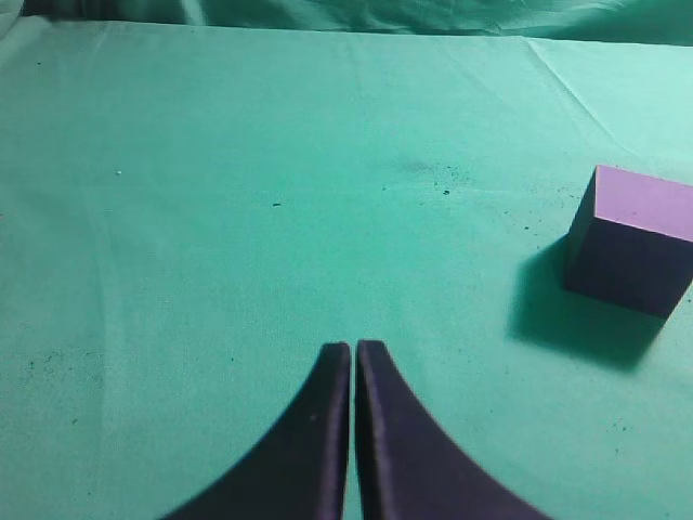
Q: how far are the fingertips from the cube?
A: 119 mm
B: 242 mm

B

